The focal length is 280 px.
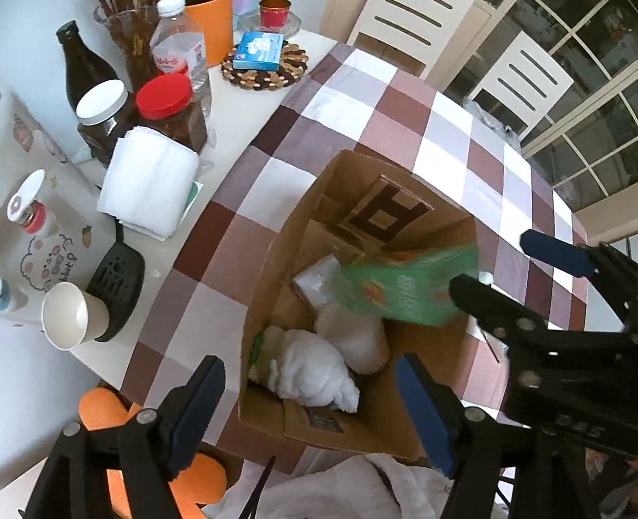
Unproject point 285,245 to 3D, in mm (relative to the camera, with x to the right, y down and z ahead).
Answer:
(-25, -10, 214)

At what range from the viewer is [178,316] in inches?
11.00

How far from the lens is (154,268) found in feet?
0.943

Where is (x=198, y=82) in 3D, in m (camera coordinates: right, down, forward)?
(-0.143, -0.218, 0.275)

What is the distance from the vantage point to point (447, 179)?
16.33 inches

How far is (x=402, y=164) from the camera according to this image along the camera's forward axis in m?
0.399

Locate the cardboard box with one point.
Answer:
(273,279)

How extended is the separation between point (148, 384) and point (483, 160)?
2.081ft

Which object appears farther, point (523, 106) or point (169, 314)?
point (523, 106)

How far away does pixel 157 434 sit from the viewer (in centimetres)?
6.2

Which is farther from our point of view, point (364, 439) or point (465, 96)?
point (465, 96)

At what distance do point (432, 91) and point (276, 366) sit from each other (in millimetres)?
572

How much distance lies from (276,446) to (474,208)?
1.476 feet

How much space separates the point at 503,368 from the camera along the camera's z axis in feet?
1.190

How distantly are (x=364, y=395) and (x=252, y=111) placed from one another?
0.402m

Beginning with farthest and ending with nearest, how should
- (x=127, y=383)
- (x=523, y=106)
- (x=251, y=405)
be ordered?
(x=523, y=106) → (x=127, y=383) → (x=251, y=405)

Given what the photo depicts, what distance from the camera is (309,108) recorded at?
389 millimetres

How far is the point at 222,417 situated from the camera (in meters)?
0.263
